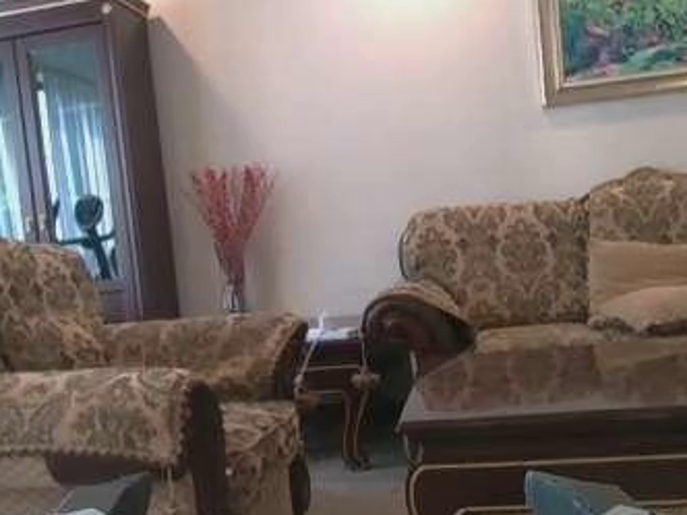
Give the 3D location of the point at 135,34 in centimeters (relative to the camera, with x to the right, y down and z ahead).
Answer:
(-96.8, -103.6, 379.2)

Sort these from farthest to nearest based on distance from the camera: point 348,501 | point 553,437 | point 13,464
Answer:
point 348,501 > point 553,437 > point 13,464

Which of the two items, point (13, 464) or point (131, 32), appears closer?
point (13, 464)

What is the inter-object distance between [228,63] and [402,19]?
0.836 meters

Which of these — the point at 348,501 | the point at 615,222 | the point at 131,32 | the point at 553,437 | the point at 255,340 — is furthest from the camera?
the point at 131,32

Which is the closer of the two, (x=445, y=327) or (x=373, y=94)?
(x=445, y=327)

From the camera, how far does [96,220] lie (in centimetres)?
366.1

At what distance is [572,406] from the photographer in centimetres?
163.7

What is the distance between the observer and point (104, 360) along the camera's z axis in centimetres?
226.0

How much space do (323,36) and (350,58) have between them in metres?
0.167

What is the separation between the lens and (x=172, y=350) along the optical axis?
7.990 feet

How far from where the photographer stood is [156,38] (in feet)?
12.988

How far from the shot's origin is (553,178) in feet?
12.128

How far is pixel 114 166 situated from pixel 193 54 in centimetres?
72.6

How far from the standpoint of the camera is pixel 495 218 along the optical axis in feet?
11.362

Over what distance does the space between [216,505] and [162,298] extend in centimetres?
219.3

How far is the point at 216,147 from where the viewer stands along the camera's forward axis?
392.8 centimetres

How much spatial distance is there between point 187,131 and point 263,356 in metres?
1.922

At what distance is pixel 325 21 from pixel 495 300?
59.69 inches

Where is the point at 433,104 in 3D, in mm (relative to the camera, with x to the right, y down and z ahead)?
(402, -689, 3766)

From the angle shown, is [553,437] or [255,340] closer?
[553,437]

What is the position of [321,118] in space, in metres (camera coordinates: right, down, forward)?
(-0.106, -0.643, 3.846)

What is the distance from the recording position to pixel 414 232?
11.540 feet
